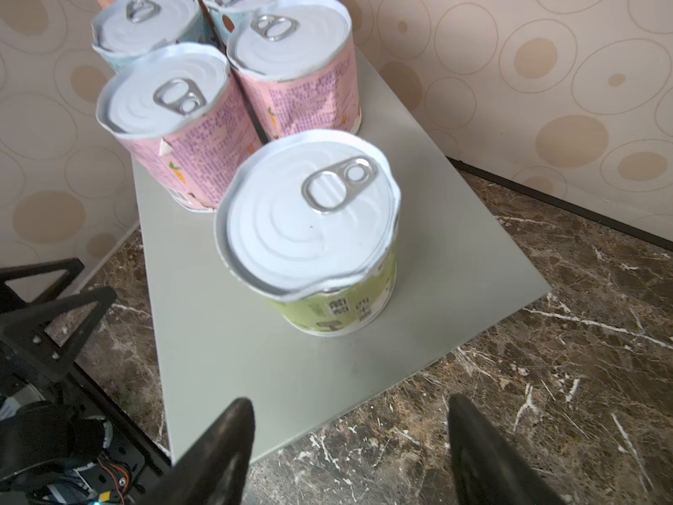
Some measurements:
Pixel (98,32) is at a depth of 19.7 centimeters.
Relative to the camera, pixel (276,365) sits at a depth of 15.0 centimeters.
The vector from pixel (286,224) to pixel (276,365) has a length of 7.7 centimeters.
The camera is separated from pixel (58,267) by 33.5 centimeters.
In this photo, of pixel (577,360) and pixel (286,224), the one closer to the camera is pixel (286,224).
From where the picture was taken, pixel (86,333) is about 28.0 centimeters away.
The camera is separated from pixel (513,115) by 50.1 centimeters.
